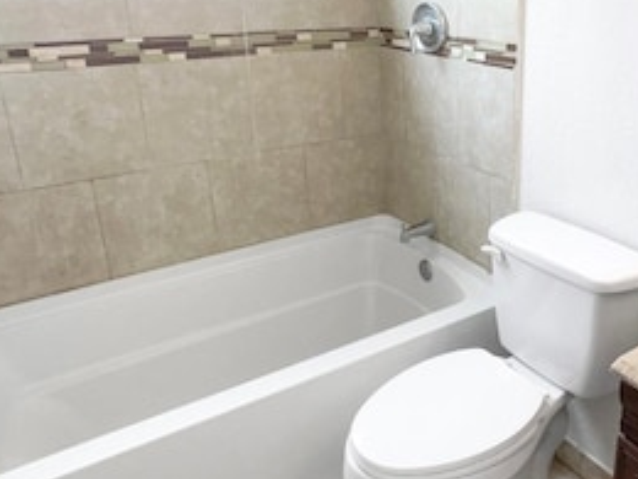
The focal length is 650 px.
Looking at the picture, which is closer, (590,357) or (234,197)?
(590,357)

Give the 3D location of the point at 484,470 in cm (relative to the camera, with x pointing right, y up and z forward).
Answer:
(36, -49, 138)

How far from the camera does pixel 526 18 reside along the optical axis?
162 cm

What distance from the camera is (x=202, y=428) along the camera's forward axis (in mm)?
1602

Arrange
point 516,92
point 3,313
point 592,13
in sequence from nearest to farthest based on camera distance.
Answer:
point 592,13 → point 516,92 → point 3,313

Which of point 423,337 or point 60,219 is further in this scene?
point 60,219

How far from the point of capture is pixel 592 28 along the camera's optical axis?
1.42m

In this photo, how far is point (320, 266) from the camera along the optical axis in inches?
98.8

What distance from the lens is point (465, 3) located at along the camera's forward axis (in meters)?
1.85

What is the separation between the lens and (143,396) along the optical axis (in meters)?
2.28

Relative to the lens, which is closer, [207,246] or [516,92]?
[516,92]

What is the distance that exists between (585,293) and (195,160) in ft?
4.49

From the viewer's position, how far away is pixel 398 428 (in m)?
1.45

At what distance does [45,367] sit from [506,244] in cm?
144

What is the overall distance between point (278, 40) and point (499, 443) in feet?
4.91

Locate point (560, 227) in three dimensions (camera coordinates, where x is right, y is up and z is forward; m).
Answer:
(0.64, 0.03, 1.61)

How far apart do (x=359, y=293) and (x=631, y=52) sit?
1.48 metres

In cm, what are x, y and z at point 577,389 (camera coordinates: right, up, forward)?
(64, -37, 151)

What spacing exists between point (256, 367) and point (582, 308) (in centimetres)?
129

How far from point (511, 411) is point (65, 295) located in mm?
1435

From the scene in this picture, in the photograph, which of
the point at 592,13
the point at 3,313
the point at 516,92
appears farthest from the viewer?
the point at 3,313

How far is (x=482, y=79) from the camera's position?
1.86m

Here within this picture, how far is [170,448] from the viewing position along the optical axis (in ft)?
5.21
